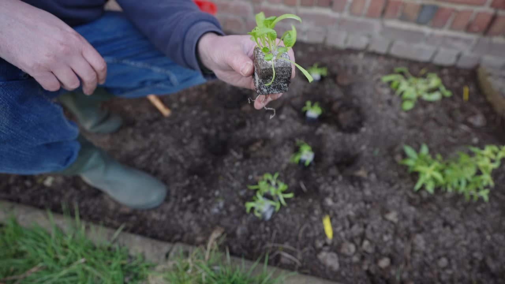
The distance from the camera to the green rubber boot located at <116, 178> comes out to 0.801 meters.
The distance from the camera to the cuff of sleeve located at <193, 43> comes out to 0.616 meters.
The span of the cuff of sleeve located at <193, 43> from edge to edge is 0.086 meters.
